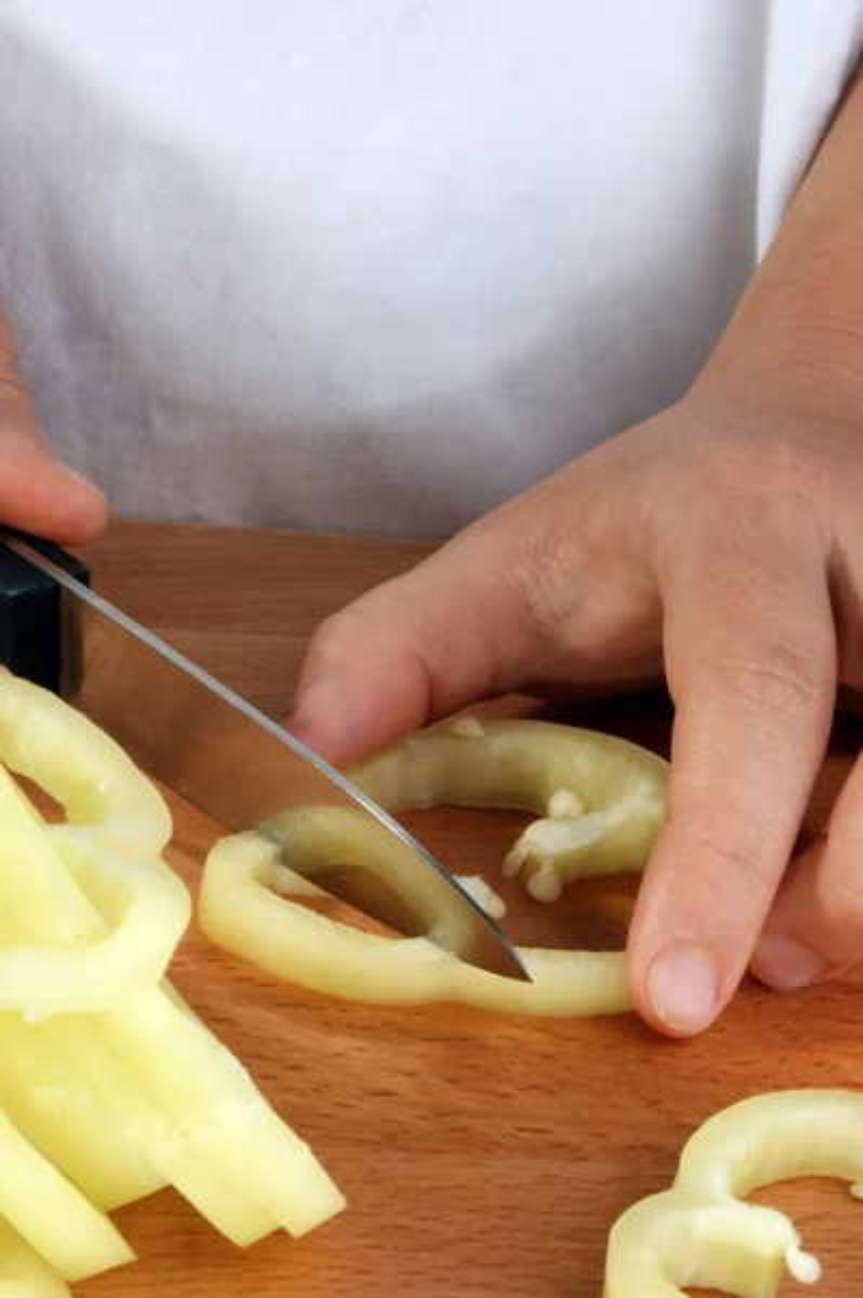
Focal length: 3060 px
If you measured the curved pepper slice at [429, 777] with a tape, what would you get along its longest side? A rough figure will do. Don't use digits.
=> sixty-eight millimetres
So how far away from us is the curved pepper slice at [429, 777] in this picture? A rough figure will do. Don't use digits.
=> four hundred sixty-eight millimetres
